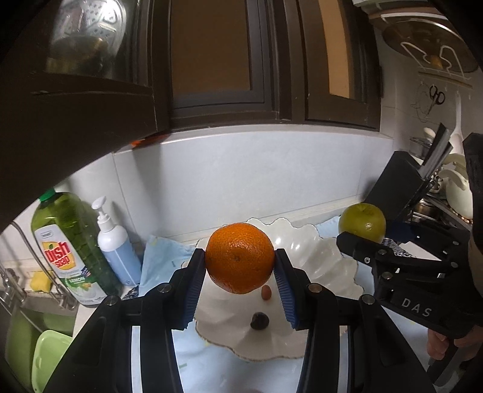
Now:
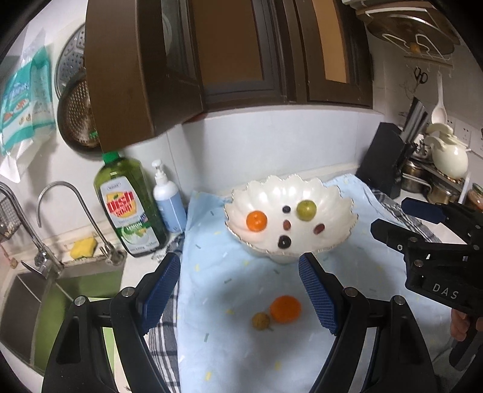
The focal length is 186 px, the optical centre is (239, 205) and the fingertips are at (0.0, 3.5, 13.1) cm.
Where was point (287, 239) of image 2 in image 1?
[263, 319]
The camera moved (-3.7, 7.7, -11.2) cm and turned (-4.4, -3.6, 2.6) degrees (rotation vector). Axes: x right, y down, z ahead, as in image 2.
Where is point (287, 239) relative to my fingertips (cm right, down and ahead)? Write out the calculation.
In image 1: (263, 319)
Lens distortion: too large to triangulate
Depth by eye ~ 35.2 cm
Right of the camera ~ 9.5 cm
Down from the camera ~ 6.7 cm
Offset = (right, down, depth) - fingertips = (9.5, 6.7, 35.2) - (0.0, 3.5, 13.1) = (9.5, 3.2, 22.1) cm
Between the fingers? no
